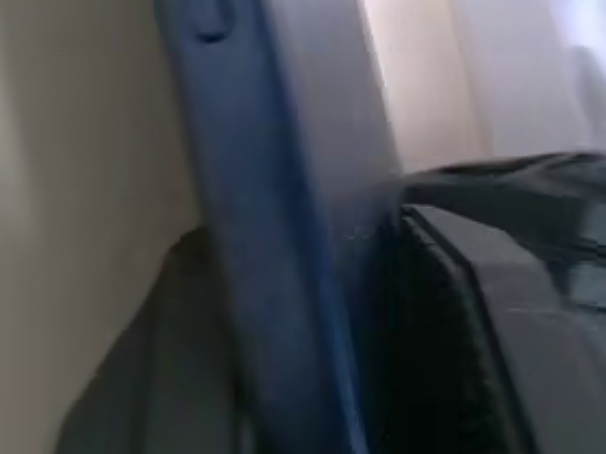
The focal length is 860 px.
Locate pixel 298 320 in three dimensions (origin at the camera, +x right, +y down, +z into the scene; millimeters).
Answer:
(0, 7, 66)

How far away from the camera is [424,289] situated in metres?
0.084

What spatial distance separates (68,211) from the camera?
101mm

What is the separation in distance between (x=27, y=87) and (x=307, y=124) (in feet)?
0.153

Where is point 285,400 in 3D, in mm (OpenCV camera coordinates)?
(-1, 13, 66)

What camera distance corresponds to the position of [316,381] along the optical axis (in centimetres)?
6.6

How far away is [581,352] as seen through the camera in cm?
7.0

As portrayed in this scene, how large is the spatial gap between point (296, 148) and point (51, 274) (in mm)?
44

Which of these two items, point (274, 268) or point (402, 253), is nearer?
point (274, 268)

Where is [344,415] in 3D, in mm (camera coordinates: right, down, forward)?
(3, 14, 66)

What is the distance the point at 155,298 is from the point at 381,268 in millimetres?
21

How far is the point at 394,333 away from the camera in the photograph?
0.081 metres

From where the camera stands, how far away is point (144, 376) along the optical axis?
70 mm

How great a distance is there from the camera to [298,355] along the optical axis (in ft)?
0.215

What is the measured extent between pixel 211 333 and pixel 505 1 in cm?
15.5

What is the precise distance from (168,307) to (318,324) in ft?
0.056

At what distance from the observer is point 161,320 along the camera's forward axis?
7.5 cm

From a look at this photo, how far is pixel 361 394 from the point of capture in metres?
0.068
